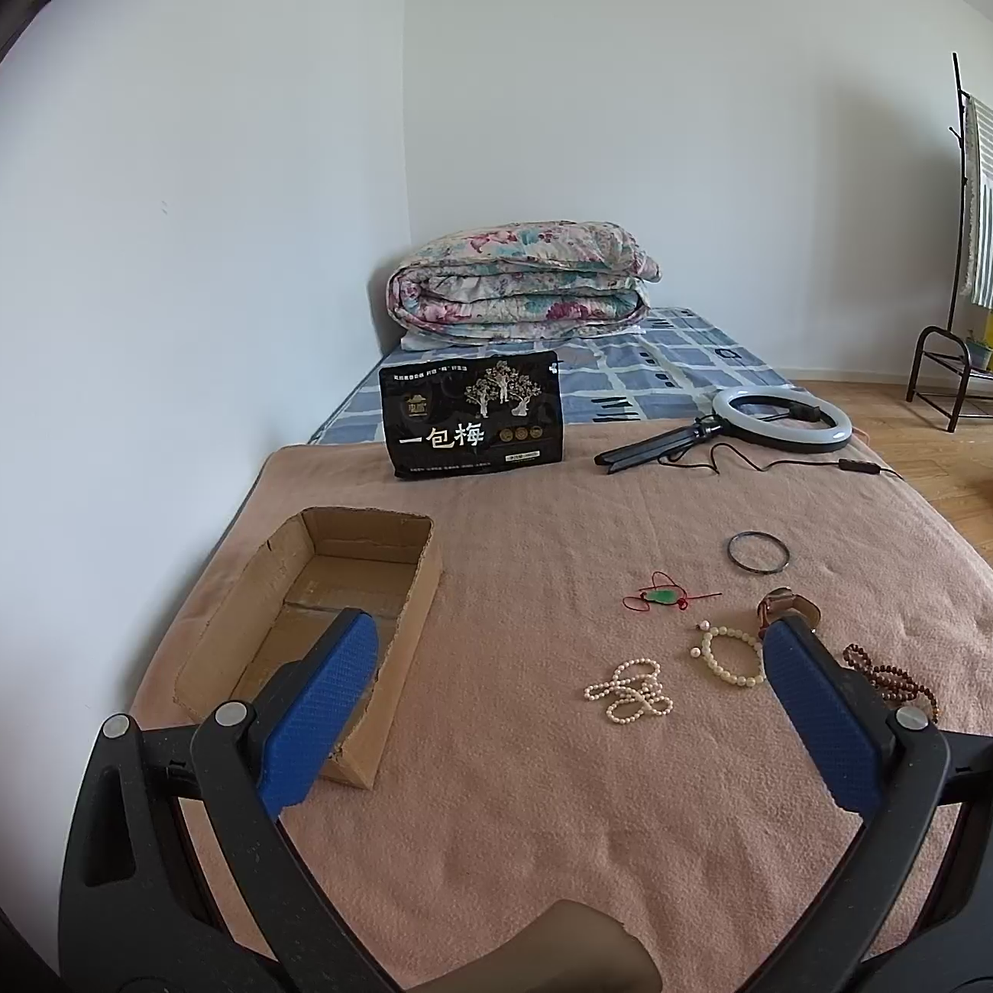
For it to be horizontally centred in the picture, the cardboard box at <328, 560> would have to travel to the right.
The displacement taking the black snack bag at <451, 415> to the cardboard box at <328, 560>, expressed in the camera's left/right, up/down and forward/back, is 10.9 centimetres left, 17.0 centimetres down and 12.9 centimetres back.
